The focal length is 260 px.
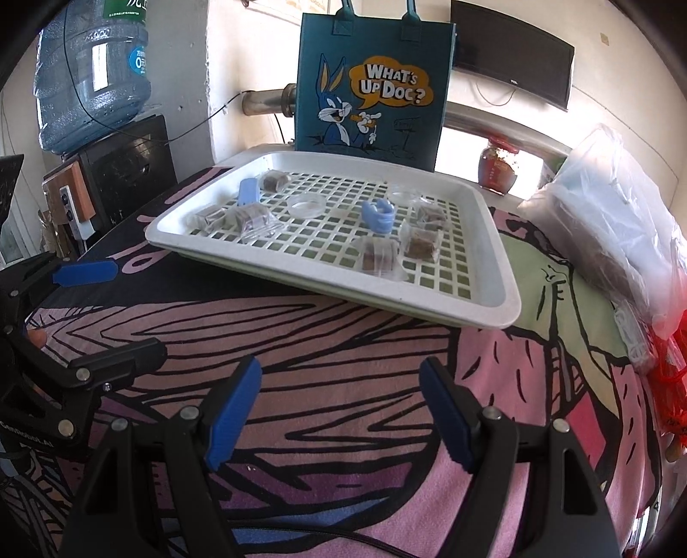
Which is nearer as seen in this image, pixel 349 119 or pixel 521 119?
pixel 349 119

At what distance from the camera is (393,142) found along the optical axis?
0.377 m

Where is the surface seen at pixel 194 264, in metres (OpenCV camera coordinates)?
(-0.128, -0.023, 0.206)

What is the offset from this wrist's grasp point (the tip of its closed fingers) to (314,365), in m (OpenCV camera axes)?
(-0.016, 0.007, 0.018)

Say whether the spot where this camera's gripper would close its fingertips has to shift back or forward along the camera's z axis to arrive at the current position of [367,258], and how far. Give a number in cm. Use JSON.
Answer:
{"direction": "forward", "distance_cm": 4.7}

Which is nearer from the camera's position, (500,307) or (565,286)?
(500,307)

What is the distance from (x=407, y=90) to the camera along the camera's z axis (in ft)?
1.031

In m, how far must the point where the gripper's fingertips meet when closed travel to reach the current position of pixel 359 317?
0.050

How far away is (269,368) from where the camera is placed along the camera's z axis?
5.67 inches

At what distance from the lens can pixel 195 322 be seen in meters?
0.162

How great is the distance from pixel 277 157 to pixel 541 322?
1.246 feet

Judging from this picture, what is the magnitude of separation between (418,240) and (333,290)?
0.089 m

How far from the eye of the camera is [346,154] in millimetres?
408

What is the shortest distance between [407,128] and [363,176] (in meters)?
0.134

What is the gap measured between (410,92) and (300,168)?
21.5cm

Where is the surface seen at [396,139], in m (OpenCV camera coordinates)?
(0.092, -0.244, 0.372)

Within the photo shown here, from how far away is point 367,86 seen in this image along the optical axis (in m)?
0.330

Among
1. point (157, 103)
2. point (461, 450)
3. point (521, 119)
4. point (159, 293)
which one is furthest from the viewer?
point (521, 119)

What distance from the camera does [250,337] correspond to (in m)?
0.158

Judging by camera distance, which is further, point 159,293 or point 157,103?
point 157,103

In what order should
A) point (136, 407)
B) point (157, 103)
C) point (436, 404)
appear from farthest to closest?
1. point (157, 103)
2. point (136, 407)
3. point (436, 404)

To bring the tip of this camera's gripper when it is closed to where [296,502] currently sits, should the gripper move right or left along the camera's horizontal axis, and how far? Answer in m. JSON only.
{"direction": "left", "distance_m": 0.021}

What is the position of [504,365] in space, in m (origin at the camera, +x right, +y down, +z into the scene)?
(0.110, 0.051, 0.148)

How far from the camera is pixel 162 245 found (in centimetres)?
17.5

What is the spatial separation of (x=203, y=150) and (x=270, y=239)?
0.384 metres

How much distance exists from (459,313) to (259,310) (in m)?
0.127

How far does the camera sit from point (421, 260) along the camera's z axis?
0.206 metres
